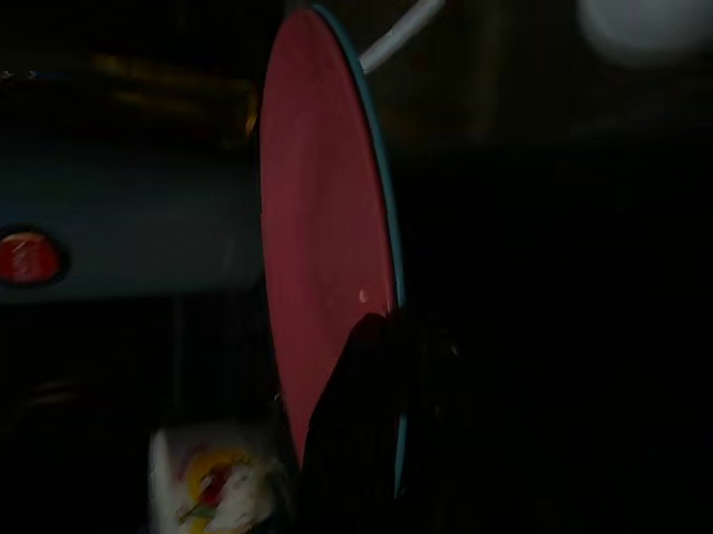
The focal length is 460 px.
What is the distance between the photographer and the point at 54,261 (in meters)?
0.29

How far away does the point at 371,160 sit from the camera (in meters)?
0.10

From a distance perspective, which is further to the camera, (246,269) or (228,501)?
(246,269)

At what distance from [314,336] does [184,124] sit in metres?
0.26

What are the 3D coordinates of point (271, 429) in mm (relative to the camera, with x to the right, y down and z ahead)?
(-66, 126, 342)

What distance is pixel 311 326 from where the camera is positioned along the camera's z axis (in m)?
0.22

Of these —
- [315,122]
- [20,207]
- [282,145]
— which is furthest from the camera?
[20,207]

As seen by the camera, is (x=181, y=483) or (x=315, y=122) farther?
(x=181, y=483)

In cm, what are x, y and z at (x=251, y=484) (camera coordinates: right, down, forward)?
(-7.5, 15.6, 31.8)

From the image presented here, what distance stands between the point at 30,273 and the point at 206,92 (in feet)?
0.64

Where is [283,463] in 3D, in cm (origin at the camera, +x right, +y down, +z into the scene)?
(-5.3, 14.2, 32.0)

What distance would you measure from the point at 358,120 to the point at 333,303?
97 millimetres

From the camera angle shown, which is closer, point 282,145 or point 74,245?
point 282,145

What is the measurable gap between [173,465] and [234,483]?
0.141ft

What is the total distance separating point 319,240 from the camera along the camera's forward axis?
0.650ft

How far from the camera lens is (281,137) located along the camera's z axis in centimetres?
21.3

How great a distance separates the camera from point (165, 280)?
0.34 metres

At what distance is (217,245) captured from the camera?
34.3cm

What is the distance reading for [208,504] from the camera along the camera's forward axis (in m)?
0.30

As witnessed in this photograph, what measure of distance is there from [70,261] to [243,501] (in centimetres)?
19.9

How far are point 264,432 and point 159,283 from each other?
5.39 inches

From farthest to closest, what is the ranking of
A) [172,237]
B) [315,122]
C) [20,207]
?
1. [172,237]
2. [20,207]
3. [315,122]

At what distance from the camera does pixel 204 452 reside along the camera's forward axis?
0.32 metres
